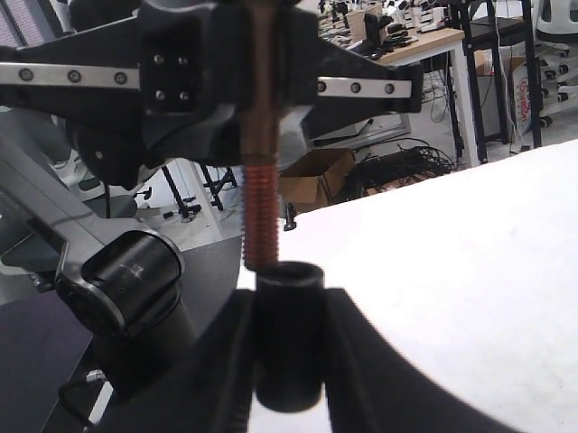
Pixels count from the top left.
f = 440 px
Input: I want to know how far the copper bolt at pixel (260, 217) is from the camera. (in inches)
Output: around 4.3 inches
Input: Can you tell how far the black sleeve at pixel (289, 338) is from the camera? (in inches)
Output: around 4.0 inches
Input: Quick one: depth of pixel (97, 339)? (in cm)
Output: around 44.0 centimeters
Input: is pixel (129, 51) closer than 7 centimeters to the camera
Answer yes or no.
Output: no
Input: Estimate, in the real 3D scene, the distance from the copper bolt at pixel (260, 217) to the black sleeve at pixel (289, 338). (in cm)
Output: around 3.0 centimeters
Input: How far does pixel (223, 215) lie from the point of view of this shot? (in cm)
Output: around 270.7 centimeters
